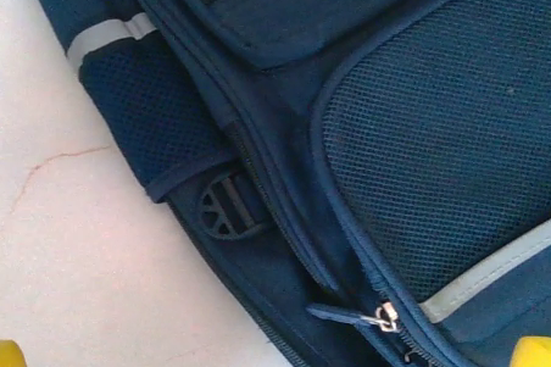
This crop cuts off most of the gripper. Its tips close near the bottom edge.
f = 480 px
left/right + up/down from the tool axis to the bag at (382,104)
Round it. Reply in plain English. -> Shift it 5 cm to the right and 2 cm up.
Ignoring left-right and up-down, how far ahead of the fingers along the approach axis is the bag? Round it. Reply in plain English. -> 12 cm more.
